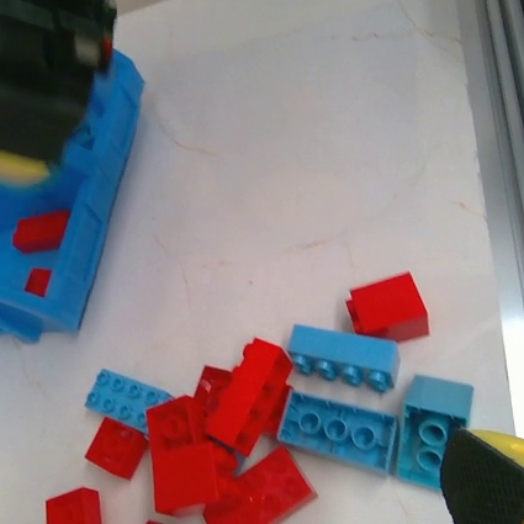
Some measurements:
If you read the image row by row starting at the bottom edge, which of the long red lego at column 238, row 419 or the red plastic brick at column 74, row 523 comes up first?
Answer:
the red plastic brick
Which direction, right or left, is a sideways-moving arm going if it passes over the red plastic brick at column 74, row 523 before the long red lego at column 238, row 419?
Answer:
right
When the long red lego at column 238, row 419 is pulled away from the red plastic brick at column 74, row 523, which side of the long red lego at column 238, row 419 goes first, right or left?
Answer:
right
